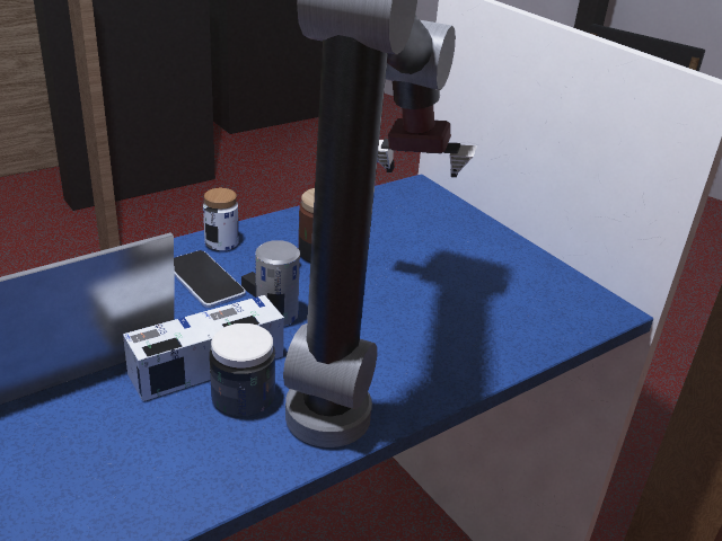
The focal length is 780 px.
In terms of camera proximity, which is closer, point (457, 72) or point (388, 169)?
point (388, 169)

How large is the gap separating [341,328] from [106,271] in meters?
0.32

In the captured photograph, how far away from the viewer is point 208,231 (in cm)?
136.1

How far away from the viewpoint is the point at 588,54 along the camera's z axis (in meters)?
1.27

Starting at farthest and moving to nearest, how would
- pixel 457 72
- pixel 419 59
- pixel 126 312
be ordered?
pixel 457 72 → pixel 126 312 → pixel 419 59

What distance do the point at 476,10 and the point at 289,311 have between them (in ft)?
2.23

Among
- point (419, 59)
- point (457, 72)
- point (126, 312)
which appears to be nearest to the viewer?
point (419, 59)

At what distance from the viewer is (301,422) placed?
38.90 inches

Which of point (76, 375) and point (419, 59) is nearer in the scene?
point (419, 59)

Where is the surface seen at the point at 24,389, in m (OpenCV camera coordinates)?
(-0.444, 0.157, 1.030)

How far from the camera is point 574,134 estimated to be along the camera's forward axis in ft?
4.37

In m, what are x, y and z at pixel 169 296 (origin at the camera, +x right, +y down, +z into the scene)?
(-0.266, 0.037, 1.087)

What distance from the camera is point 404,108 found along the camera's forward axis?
111.9cm

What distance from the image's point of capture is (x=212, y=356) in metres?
1.01

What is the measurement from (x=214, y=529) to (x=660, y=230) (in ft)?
2.68

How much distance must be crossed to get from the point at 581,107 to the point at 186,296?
2.375ft

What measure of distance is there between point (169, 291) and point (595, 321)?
26.74 inches

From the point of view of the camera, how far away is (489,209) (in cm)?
156.0

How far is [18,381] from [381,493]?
4.003 ft

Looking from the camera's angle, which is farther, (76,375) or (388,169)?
(388,169)

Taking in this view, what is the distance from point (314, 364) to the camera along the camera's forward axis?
95.6cm

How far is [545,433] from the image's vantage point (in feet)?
5.25

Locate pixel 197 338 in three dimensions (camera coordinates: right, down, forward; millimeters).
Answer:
(-220, 92, 1053)
